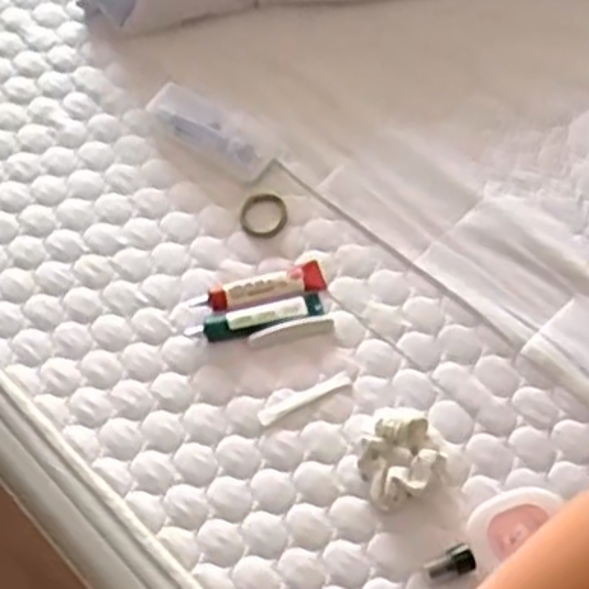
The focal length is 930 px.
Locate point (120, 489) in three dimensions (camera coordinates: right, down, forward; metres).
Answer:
(-0.145, 0.162, 0.763)

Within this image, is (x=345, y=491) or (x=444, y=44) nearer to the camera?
(x=345, y=491)

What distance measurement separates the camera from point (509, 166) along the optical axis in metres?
0.893

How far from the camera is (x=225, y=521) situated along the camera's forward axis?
746mm

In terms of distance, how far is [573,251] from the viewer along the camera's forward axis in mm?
856

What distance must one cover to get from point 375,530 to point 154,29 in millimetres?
565

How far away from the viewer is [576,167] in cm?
89.0

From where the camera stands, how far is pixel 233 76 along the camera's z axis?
3.209ft

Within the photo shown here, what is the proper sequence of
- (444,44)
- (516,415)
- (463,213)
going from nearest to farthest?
(516,415)
(463,213)
(444,44)

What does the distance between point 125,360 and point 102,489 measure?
11.9 centimetres

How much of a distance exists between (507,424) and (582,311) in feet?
0.394

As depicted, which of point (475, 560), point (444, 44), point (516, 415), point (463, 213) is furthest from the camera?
point (444, 44)

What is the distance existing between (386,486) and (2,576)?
340 mm

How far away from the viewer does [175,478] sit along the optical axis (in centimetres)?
76.8

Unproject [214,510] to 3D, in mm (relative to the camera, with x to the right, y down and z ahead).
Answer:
(-65, 177, 752)

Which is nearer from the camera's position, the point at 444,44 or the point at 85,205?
the point at 85,205

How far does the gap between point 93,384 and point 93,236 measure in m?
0.154

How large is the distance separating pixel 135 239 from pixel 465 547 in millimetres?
413

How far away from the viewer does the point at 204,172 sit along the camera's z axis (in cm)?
92.1

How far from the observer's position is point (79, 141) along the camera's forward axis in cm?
94.4

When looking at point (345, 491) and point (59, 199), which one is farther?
point (59, 199)

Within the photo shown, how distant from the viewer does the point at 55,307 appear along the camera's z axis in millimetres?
852

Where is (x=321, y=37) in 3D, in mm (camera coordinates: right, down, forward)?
(29, -283, 1035)
